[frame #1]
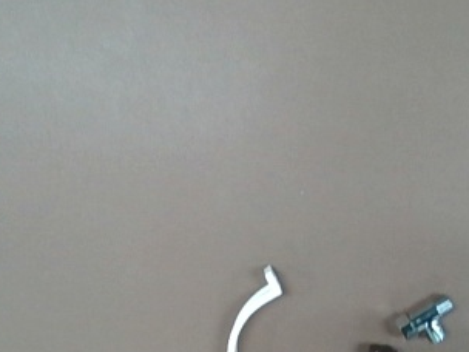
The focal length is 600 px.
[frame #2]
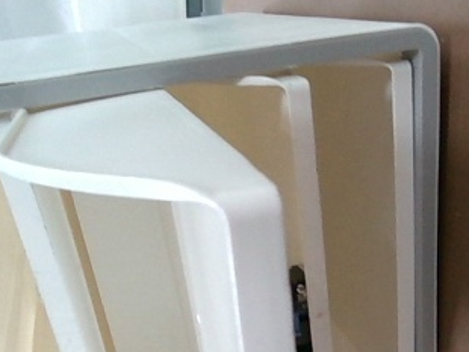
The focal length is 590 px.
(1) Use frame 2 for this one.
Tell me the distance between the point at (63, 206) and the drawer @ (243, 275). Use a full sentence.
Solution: Going straight from the point at (63, 206) to the drawer @ (243, 275) covers 20.6 centimeters.
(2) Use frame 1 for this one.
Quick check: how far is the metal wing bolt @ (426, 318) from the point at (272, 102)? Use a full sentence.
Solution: As the crow flies, the metal wing bolt @ (426, 318) to the point at (272, 102) is 26.6 centimeters.
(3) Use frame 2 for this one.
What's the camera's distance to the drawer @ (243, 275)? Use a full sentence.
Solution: The drawer @ (243, 275) appears at a camera distance of 12.6 centimeters.
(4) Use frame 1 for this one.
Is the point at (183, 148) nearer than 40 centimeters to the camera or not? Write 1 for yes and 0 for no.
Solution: 0
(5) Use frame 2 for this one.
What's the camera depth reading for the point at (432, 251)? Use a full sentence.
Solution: The point at (432, 251) sits 34.9 centimeters from the camera.
